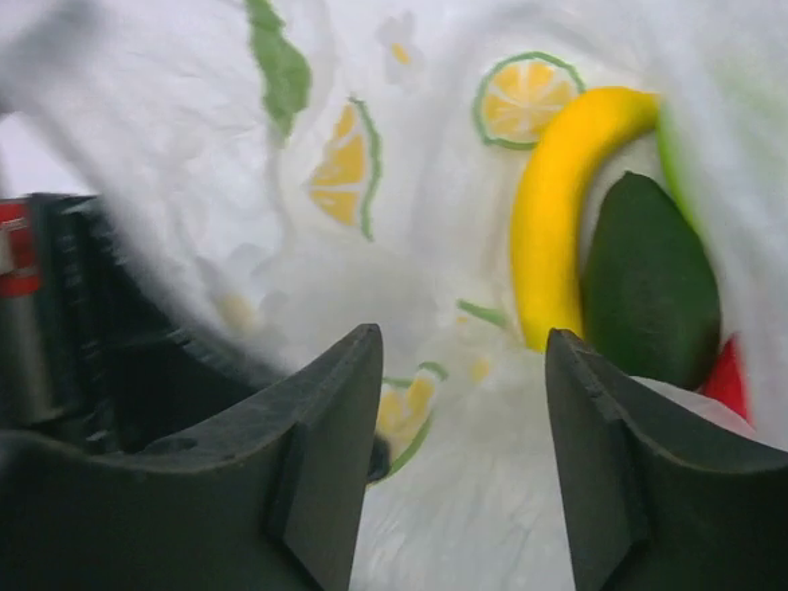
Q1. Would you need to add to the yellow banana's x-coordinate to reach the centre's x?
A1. no

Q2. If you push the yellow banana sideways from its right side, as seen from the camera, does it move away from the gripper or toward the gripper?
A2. toward the gripper

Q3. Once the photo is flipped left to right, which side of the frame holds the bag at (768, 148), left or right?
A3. left

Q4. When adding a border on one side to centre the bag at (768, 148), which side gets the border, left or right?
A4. right

